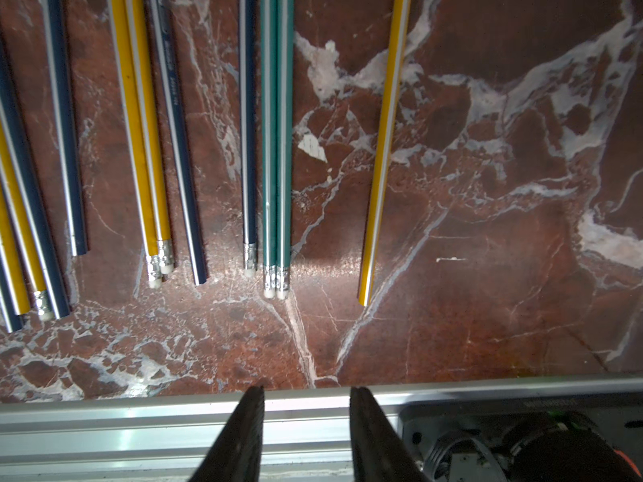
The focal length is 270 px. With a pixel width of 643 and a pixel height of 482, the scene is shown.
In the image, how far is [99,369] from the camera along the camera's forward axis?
0.176 meters

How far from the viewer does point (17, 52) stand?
0.123 meters

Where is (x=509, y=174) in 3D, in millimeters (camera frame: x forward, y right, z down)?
(152, 101, -33)

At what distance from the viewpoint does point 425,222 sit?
158 millimetres

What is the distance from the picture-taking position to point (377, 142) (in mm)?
142

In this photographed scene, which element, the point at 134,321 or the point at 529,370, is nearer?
the point at 134,321

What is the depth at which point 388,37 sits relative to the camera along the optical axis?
13.1cm

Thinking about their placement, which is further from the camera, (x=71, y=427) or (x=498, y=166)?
(x=71, y=427)

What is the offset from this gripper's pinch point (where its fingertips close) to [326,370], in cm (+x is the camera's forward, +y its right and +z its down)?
(9.0, 0.8, 3.1)

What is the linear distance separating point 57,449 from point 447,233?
31.5cm

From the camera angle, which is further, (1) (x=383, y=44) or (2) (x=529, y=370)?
(2) (x=529, y=370)

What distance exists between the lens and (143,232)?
143 mm

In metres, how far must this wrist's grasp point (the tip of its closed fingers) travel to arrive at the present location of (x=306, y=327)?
0.079

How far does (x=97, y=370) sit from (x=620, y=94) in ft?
1.112

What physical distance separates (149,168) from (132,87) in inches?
1.40

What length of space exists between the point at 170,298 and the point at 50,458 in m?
0.173

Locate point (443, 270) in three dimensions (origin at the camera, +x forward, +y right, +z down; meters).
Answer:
(0.167, 0.072, 0.017)

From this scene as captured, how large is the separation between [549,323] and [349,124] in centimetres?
17.3

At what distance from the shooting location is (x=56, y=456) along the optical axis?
0.196 metres

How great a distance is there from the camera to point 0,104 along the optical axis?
12.3 centimetres

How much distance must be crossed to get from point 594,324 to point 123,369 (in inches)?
12.23

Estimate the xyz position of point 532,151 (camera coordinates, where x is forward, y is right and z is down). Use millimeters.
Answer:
(149, 110, -44)

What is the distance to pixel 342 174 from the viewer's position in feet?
0.486

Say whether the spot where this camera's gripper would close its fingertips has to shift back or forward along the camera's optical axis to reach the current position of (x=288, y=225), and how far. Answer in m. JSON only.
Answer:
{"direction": "forward", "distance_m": 0.056}

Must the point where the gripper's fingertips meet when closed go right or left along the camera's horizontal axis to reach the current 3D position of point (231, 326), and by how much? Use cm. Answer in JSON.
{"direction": "left", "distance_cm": 5.3}
